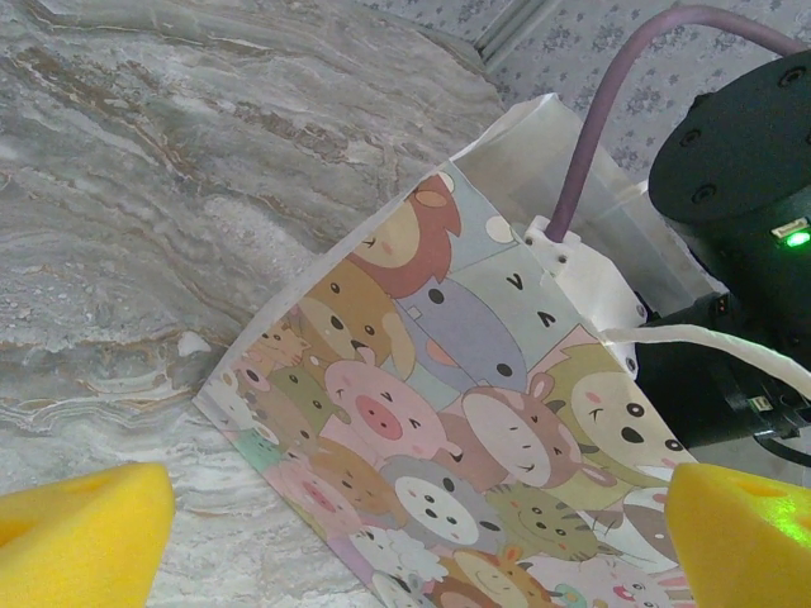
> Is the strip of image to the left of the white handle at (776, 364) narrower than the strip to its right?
No
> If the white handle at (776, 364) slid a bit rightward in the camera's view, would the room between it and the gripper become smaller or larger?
Larger
